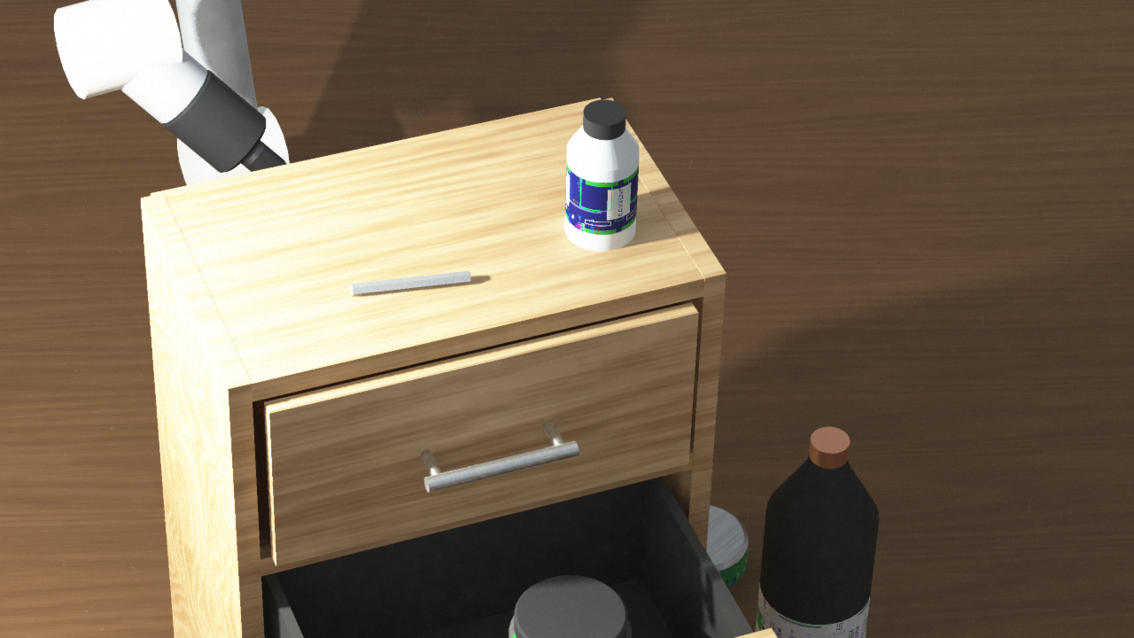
From the viewpoint of this photo, the spot at column 644, row 460 is 2.41 meters away.
From the lens, the bottle at column 819, row 548 is about 2.54 meters away.
Measured from the camera, the closer of the spot at column 335, row 336 and the spot at column 927, row 480 is the spot at column 335, row 336.
Out of the spot at column 514, row 573 and the spot at column 626, row 35, the one further from the camera is the spot at column 626, row 35.
